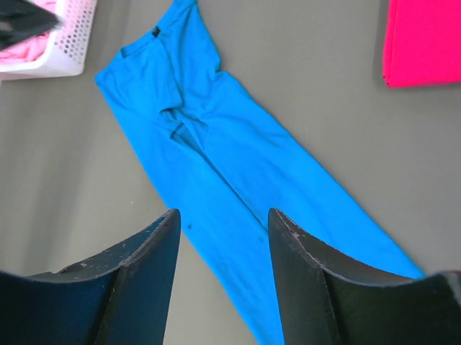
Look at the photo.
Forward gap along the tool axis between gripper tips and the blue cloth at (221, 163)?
Around 8.7 inches to go.
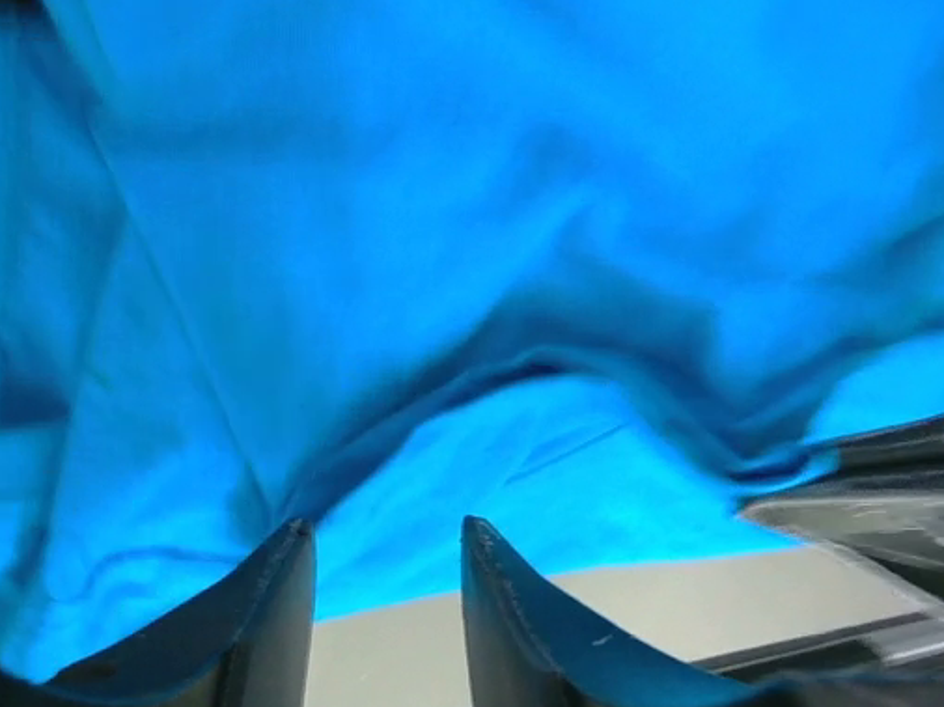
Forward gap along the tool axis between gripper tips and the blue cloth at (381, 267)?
Around 1.8 inches to go.
